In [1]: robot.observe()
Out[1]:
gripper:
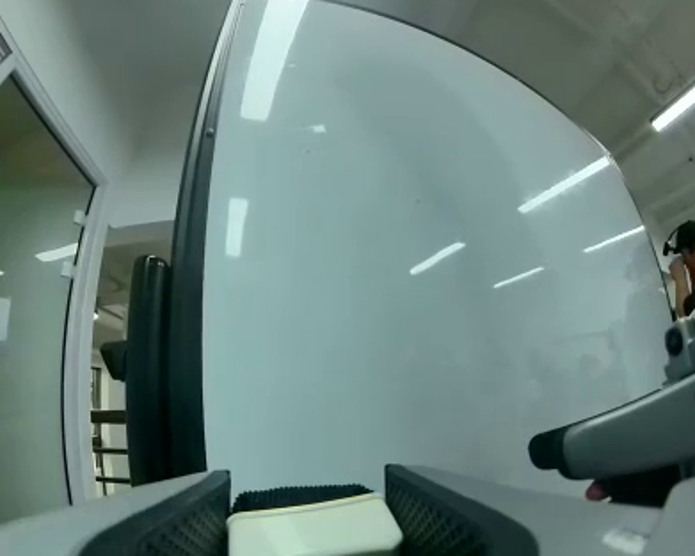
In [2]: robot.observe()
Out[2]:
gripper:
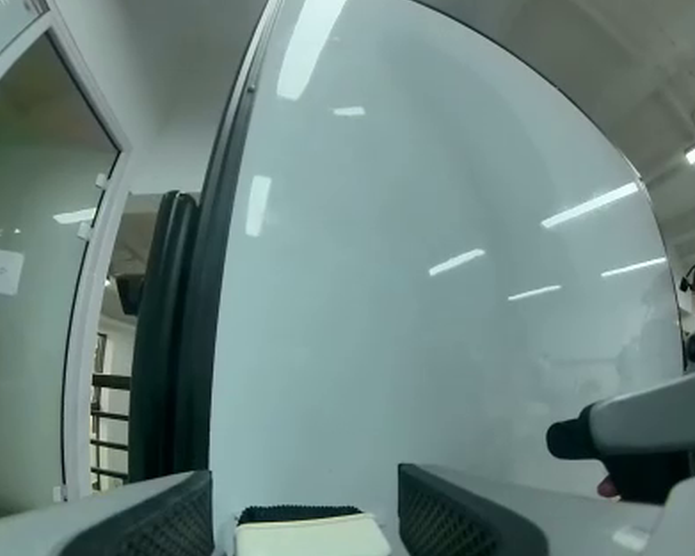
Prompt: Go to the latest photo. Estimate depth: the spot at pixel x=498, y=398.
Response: 17.8 centimeters

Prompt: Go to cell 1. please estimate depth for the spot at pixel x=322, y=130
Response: 22.8 centimeters

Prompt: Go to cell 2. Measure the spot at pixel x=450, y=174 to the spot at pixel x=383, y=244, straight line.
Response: 10.7 centimeters

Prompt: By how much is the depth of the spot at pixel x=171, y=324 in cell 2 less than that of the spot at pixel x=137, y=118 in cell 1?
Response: 139.6 centimeters

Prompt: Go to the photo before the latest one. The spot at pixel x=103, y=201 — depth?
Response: 122.9 centimeters

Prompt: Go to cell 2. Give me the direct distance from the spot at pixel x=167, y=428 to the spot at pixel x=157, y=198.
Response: 178.8 centimeters

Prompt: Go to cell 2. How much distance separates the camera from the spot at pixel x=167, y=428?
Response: 9.5 centimeters

